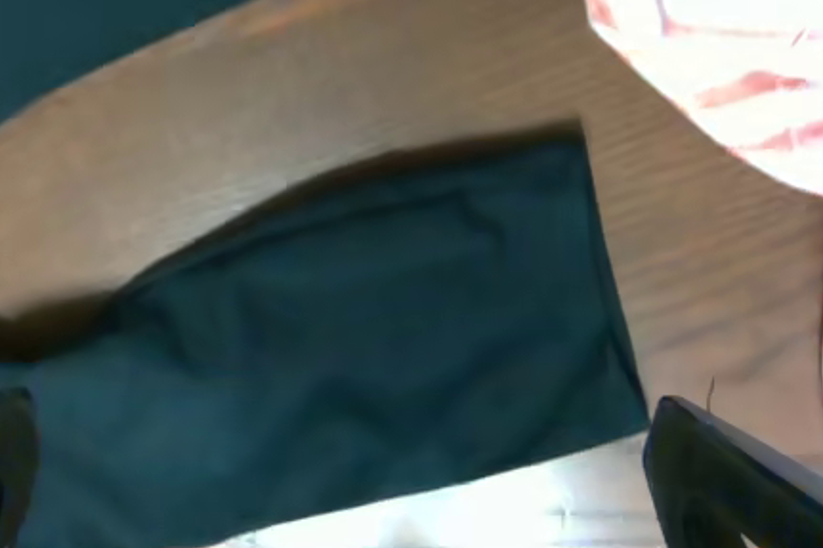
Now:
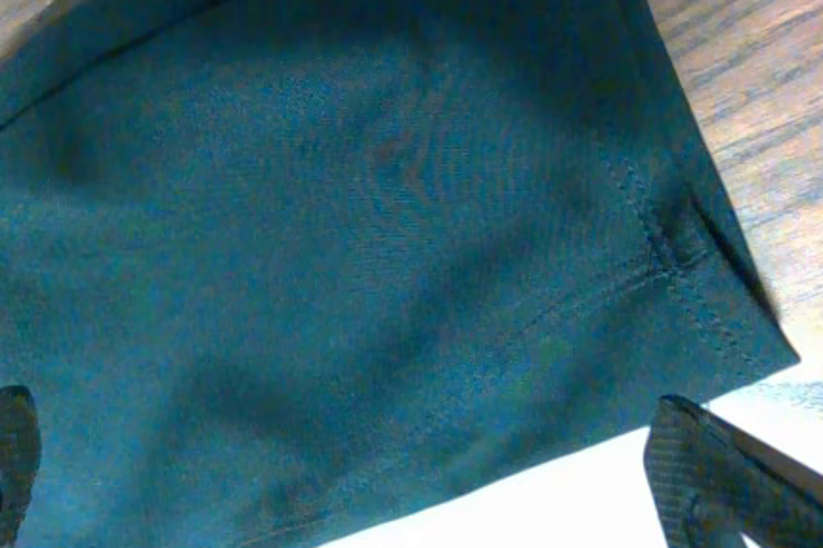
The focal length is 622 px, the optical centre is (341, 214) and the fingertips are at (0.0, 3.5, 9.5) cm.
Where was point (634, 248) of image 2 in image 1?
[582, 355]
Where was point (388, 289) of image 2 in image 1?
[456, 350]
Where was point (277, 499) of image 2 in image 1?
[361, 469]
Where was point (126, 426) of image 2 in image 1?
[280, 404]
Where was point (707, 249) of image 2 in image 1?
[616, 364]
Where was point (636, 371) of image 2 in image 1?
[574, 422]
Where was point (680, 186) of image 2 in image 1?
[608, 328]
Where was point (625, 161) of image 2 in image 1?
[583, 310]
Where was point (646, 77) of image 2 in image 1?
[597, 273]
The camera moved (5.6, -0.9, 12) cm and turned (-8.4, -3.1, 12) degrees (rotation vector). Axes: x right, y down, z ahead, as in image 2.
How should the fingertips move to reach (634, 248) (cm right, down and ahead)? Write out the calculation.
Same point in image 1: (582, 355)
Lens distortion: small
Corrected for the turn = (582, 355) rotated by (8.4, 3.1, -12) degrees = (632, 208)
Disparity in y = 208 - 248 = -40 px
Pixels from centre = 208 - 214 = -6 px
Depth = (focal length · move down - pixels from centre · move ahead) / disparity = (622 · (-0.9) - (-6) · 12) / (-40) = (-559.8 - (-72)) / (-40) = -487.8 / (-40) = 12.2 cm
Right of the camera = (x - centre x) · depth / focal length = (634 - 341) · 12.2 / 622 = 5.7 cm
Down from the camera = (y - centre y) · depth / focal length = (248 - 214) · 12.2 / 622 = 0.7 cm
From the fingertips = (right, down, depth) - fingertips = (5.7, 0.7, 12.2) - (0.0, 3.5, 9.5) = (5.7, -2.8, 2.7) cm
Would the fingertips close on that exact spot? no
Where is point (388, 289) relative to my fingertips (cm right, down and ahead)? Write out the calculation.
Same point in image 1: (456, 350)
Lens distortion: small
Corrected for the turn = (456, 350) rotated by (8.4, 3.1, -12) degrees = (505, 228)
Disparity in x = 505 - 388 = 117 px
Pixels from centre = 505 - 341 = 164 px
Depth = (focal length · move right - pixels from centre · move ahead) / disparity = (622 · 5.6 - 164 · 12) / 117 = (3483.2 - 1968) / 117 = 1515.2 / 117 = 13.0 cm
Right of the camera = (x - centre x) · depth / focal length = (388 - 341) · 13.0 / 622 = 1.0 cm
Down from the camera = (y - centre y) · depth / focal length = (289 - 214) · 13.0 / 622 = 1.6 cm
From the fingertips = (right, down, depth) - fingertips = (1.0, 1.6, 13.0) - (0.0, 3.5, 9.5) = (1.0, -1.9, 3.5) cm
Would the fingertips close on that exact spot? no
